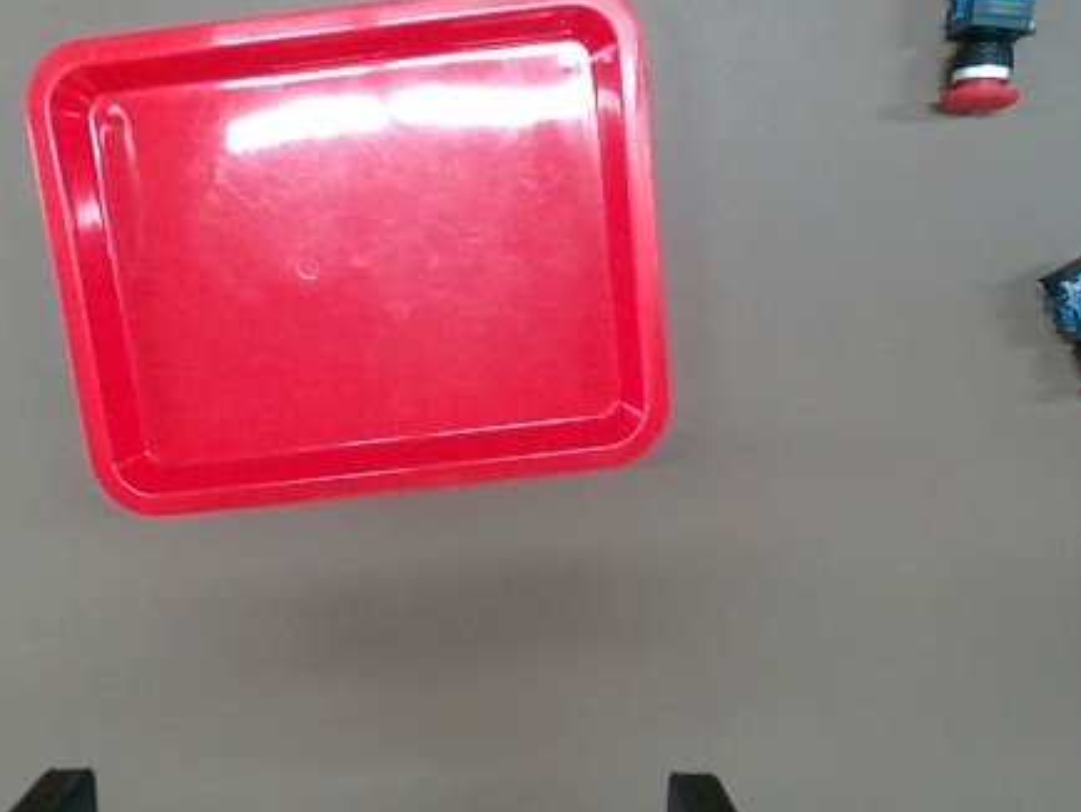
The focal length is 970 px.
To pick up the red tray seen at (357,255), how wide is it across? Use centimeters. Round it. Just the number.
33
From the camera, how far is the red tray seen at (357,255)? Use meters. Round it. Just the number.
0.56
